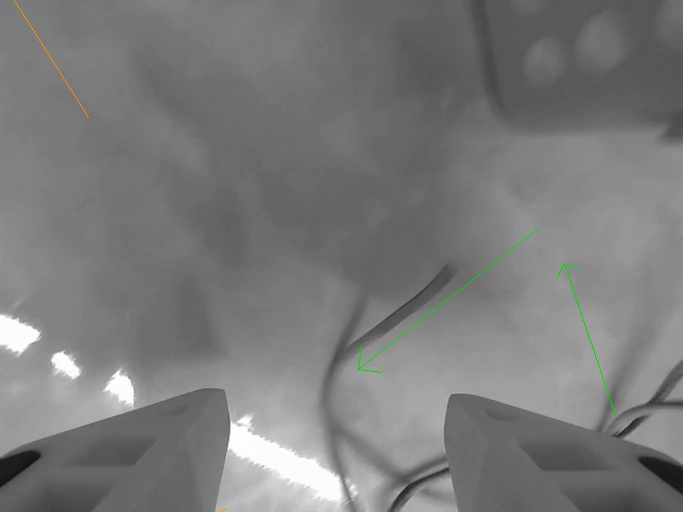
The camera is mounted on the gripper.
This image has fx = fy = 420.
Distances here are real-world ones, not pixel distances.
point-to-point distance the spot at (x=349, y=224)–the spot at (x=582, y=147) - 7.2 centimeters
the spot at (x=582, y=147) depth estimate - 11.9 centimeters
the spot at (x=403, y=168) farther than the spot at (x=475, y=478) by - 3.2 centimeters
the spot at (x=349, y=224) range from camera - 10.8 centimeters
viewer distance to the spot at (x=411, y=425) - 12.5 centimeters
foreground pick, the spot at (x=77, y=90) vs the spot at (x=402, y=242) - The spot at (x=77, y=90)
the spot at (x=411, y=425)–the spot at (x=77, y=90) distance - 12.1 centimeters
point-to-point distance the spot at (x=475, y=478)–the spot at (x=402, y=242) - 5.8 centimeters
